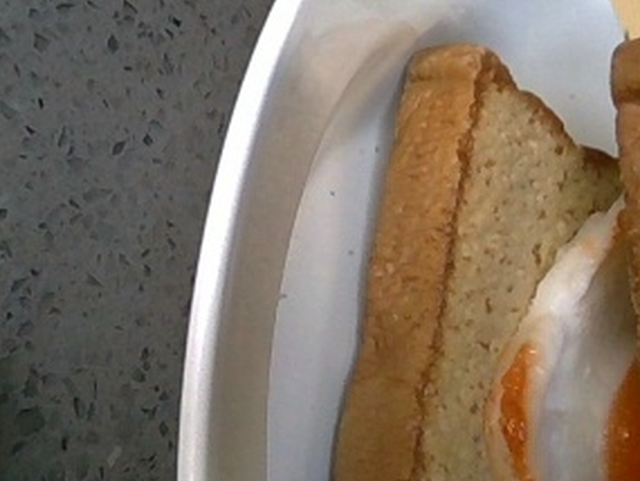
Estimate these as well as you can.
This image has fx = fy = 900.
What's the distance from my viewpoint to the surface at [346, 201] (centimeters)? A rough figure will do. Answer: around 17 cm
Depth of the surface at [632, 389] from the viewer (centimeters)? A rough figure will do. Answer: around 17 cm
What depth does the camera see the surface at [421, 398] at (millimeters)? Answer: around 155 mm
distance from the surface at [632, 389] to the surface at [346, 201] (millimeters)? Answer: around 63 mm
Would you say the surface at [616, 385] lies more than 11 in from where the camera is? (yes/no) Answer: no
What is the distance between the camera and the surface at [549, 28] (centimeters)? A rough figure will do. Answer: around 19 cm
